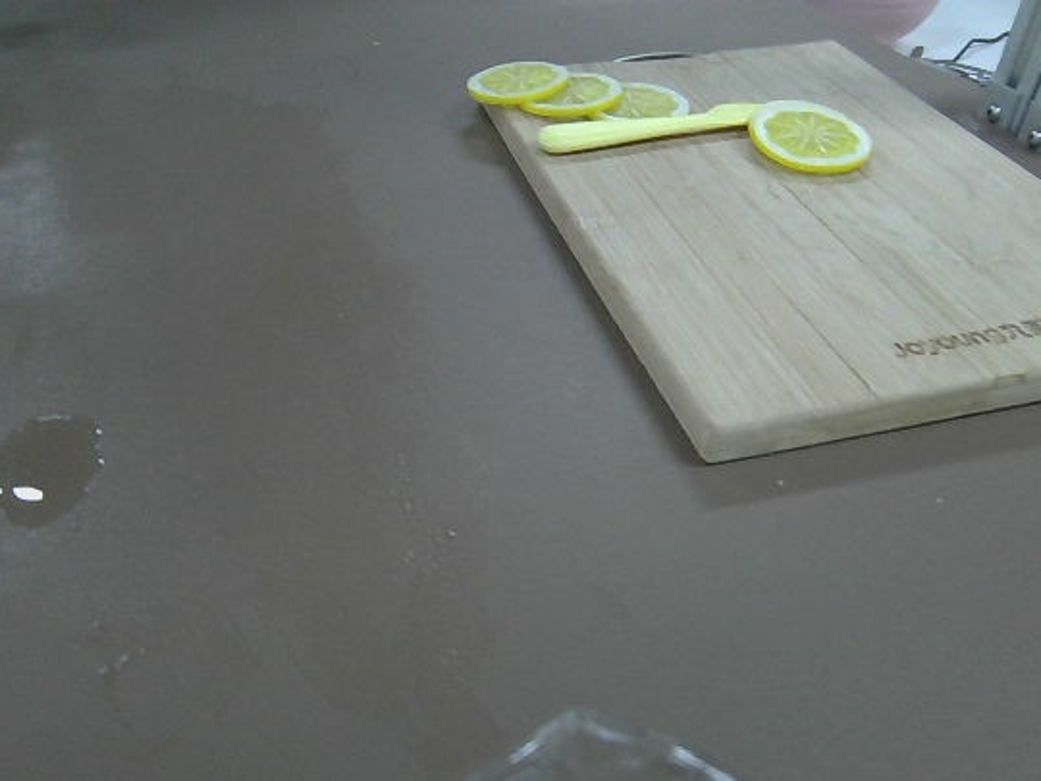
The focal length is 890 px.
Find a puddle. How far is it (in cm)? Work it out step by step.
Position in the image: (45, 463)
Endpoints: (2, 509), (91, 420)
Size in pixels = sqrt((91 - 2)^2 + (509 - 420)^2) = 126 px
Physical size ≈ 4.5 cm
Depth = focal length * physical size / size in pixels = 890 * 4.5 / 126 = 31.8 cm
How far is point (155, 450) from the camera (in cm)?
31.6
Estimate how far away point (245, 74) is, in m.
0.571
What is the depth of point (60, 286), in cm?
39.1
